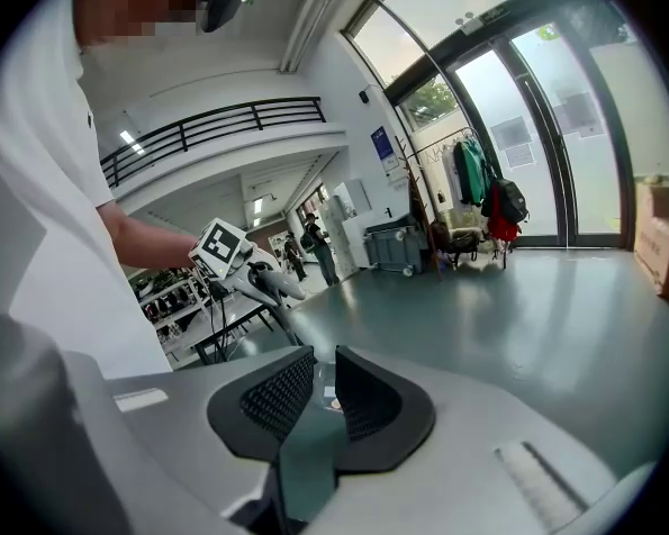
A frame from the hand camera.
Question: Which is farther out, the surface at <338, 239> or the surface at <191, 144>? Return JSON.
Answer: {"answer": "surface at <338, 239>"}

Question: Tell me the distance from the viewpoint to the surface at <381, 171>. Answer in meters. Return JSON.
Answer: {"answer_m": 2.39}

Question: what depth is the surface at <370, 273> at
Answer in meters. Return JSON.
Answer: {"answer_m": 2.94}

Question: Say the depth of the surface at <292, 191>. Answer in meters. Return JSON.
Answer: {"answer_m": 4.50}

Question: Taking depth into account, what's the distance between the surface at <292, 191> and the surface at <381, 171> (meters)? Return JSON.
Answer: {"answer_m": 2.93}

Question: How far from the camera would you say the surface at <355, 331> is (meters)? Return JSON.
Answer: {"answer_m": 1.56}

Question: How much distance separates the camera from the surface at <371, 200> (meters)? Return JSON.
Answer: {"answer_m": 2.86}

